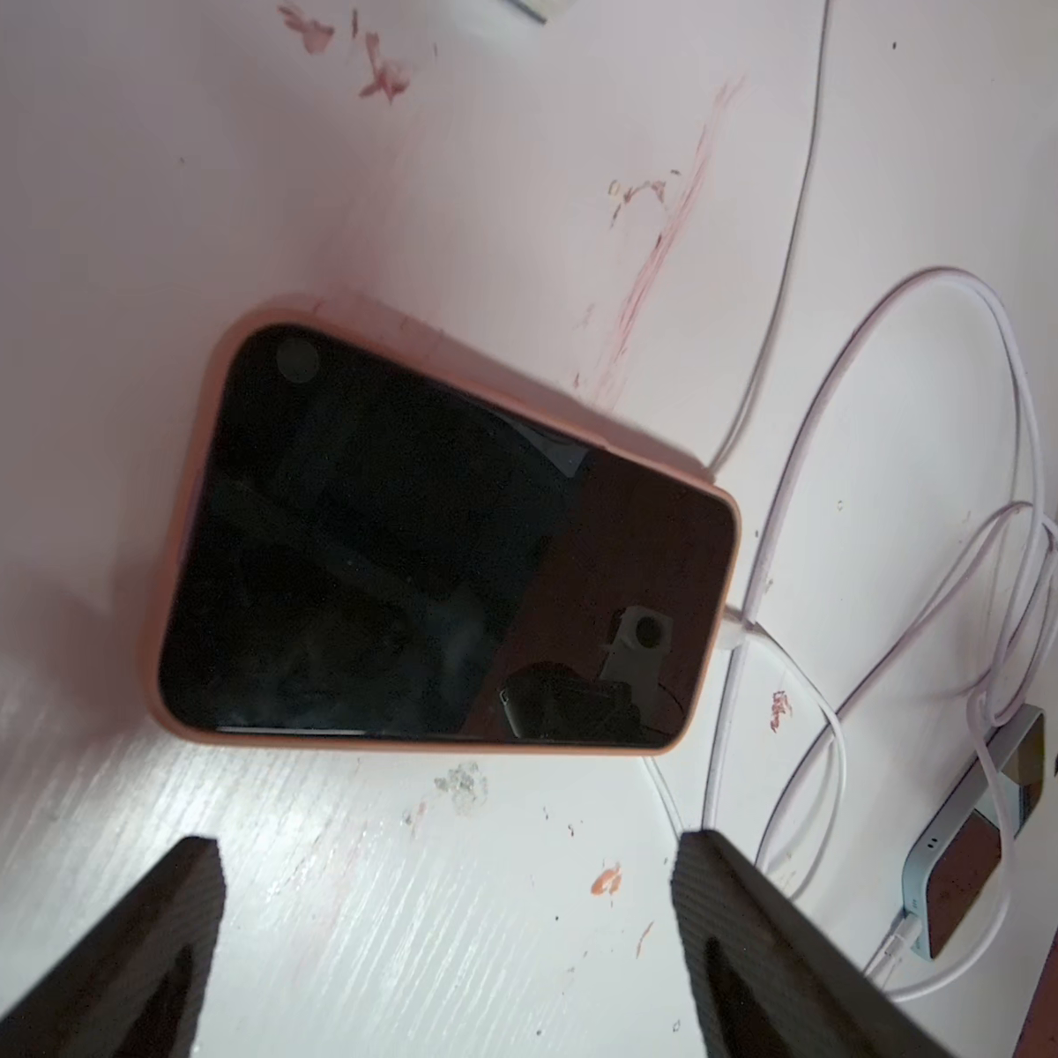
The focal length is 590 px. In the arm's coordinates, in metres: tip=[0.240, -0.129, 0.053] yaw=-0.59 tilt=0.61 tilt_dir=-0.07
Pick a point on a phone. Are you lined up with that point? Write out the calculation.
Phone: pixel (434, 551)
Where the gripper would land if lowered vertically: (359, 748)
Offset right in the image: about 0.019 m
Offset up in the image: about 0.038 m
Image right, in the arm's axes = (cos(yaw), sin(yaw)) = (cos(-0.59), sin(-0.59)) = (0.831, -0.556)
Image up, in the arm's axes = (-sin(yaw), cos(yaw)) = (0.556, 0.831)
Move = offset right * image right + offset up * image up = 0.019 * (0.831, -0.556) + 0.038 * (0.556, 0.831) = (0.037, 0.021) m
Target = tip + move = (0.240, -0.129) + (0.037, 0.021) = (0.277, -0.108) m
Distance to move = sqrt(0.037^2 + 0.021^2) = 0.043 m
Lined up (within 0.02 m)? 0.043 >= 0.02, so no
